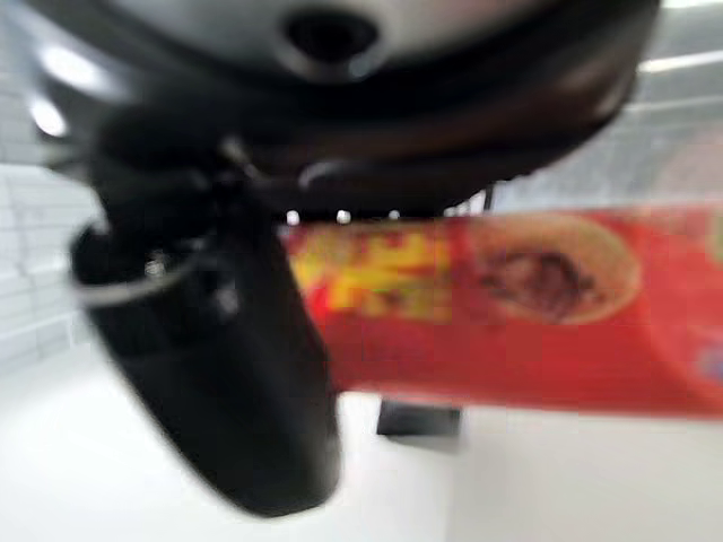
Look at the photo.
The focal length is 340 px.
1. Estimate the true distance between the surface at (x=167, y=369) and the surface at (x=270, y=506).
44 millimetres
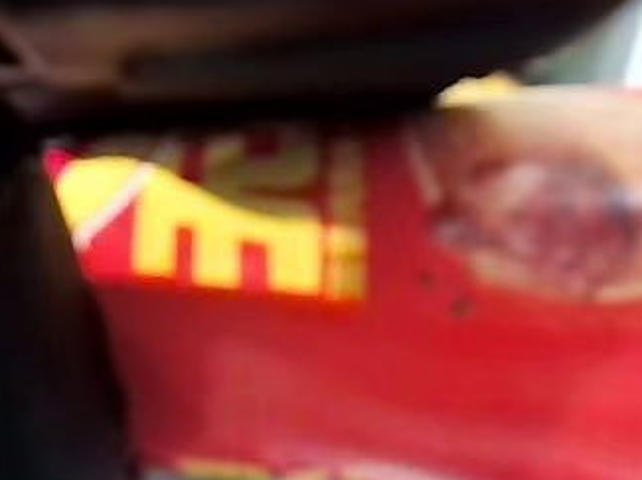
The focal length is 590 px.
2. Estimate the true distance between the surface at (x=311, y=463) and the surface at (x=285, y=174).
38 millimetres
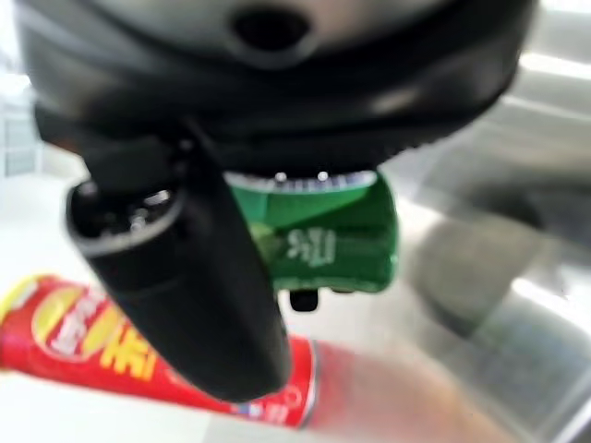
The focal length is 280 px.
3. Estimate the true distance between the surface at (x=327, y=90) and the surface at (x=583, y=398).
124 millimetres
